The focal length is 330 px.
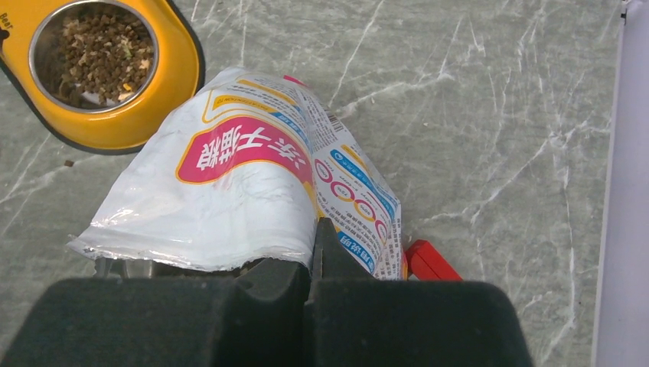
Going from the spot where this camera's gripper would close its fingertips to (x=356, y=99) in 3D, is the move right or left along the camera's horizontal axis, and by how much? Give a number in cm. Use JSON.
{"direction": "right", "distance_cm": 4.0}

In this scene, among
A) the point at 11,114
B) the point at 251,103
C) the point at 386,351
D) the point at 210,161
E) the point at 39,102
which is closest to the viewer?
the point at 386,351

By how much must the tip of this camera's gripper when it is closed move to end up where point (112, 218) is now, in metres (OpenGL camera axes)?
(-0.094, 0.002, -0.002)

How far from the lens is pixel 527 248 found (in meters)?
0.435

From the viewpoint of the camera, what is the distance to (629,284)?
1.410 ft

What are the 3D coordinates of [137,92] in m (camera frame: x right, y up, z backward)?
(-0.221, 0.103, -0.377)

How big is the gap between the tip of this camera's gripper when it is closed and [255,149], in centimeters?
4.4

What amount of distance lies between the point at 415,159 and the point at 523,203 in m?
0.159

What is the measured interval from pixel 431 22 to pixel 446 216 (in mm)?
272

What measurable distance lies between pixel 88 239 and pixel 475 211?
416mm

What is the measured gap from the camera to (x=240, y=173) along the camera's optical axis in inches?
5.73

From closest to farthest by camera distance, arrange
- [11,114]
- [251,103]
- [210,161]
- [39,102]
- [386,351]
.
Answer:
[386,351], [210,161], [251,103], [39,102], [11,114]

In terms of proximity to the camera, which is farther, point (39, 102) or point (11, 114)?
point (11, 114)

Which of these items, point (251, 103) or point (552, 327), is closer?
point (251, 103)

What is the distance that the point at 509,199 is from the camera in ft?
1.448

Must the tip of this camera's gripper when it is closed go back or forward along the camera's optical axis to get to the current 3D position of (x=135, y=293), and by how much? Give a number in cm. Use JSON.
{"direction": "back", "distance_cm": 11.7}

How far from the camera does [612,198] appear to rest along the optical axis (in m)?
0.457

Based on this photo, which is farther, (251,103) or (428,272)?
(428,272)

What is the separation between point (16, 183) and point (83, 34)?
197mm

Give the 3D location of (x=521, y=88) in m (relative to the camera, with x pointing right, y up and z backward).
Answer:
(0.269, 0.132, -0.464)

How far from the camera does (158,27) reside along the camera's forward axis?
15.39 inches

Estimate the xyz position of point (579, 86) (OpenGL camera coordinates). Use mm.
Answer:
(358, 138, -471)

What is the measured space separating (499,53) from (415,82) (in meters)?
0.134

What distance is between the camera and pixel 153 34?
0.386 meters

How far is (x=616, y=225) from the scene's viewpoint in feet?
1.481

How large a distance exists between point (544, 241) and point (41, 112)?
64.6 centimetres

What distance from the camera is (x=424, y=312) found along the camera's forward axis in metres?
0.031
